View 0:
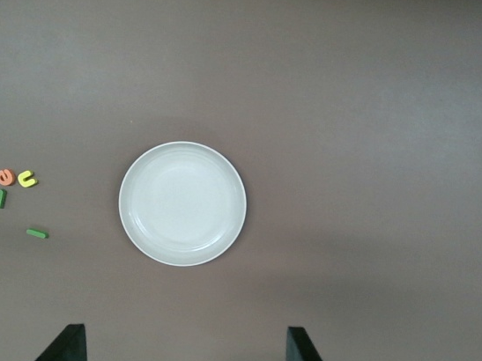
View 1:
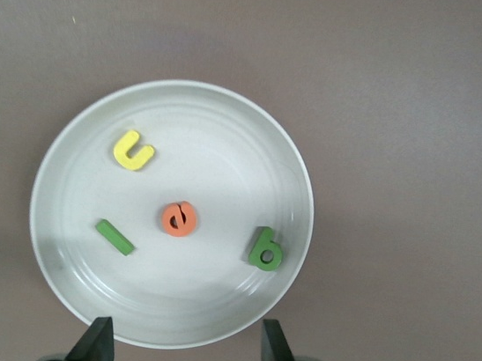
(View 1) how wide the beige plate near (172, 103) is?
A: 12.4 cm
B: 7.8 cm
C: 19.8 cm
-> C
